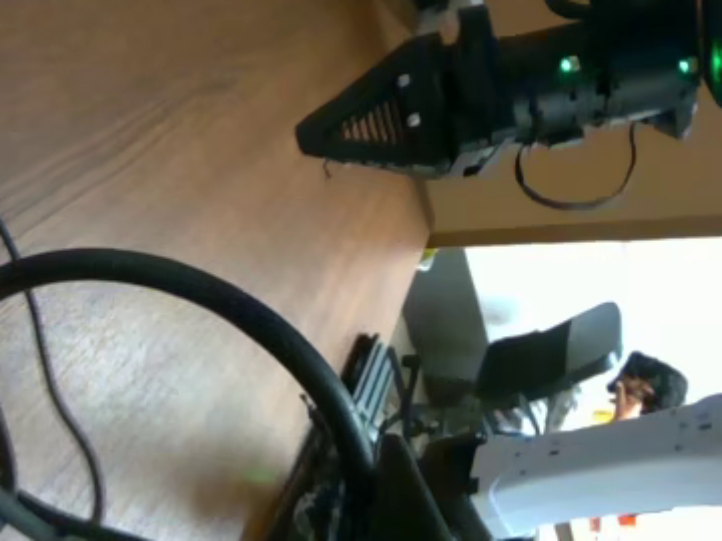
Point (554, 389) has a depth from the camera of 253.3 centimetres.
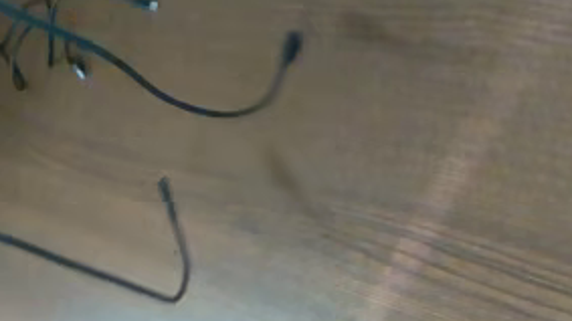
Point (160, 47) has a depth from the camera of 64.8 centimetres.
